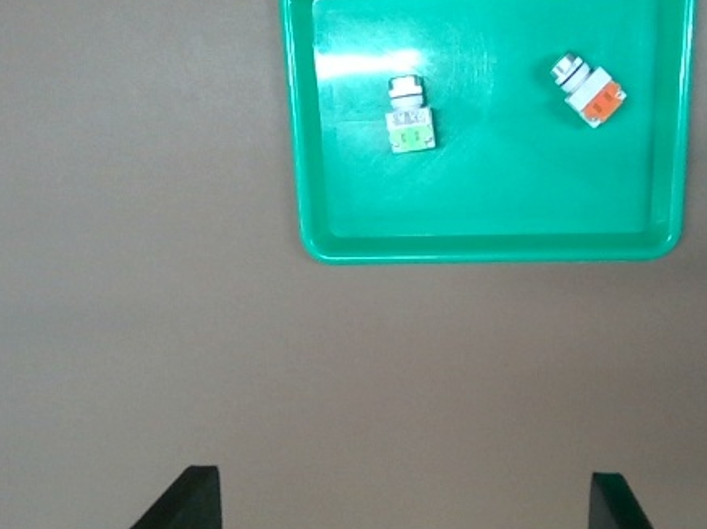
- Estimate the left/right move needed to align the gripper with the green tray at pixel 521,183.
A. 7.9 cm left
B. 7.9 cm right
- B. 7.9 cm right
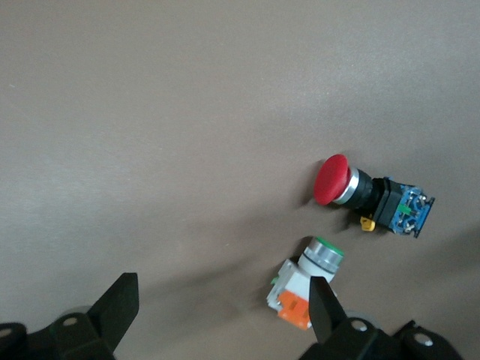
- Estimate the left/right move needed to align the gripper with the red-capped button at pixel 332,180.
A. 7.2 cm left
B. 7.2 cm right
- B. 7.2 cm right
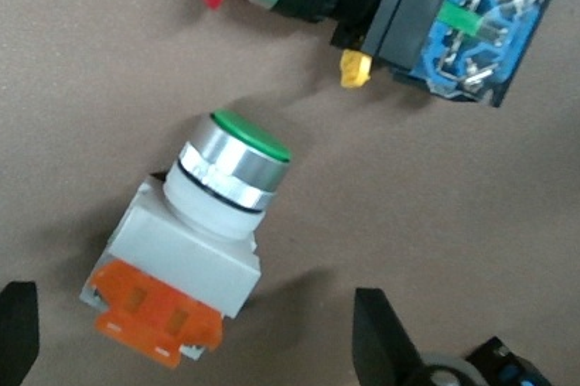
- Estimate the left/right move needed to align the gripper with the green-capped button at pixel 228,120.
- 1.0 cm right
